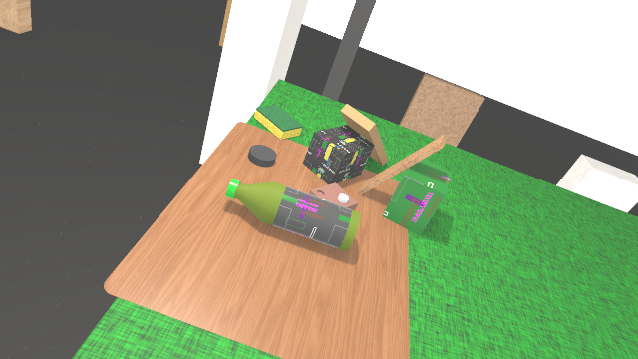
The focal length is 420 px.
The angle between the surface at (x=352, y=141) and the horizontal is 0°.
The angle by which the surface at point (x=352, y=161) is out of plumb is 0°.
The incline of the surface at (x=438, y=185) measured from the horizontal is 1°.
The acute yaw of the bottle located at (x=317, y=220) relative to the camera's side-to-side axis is 8°.
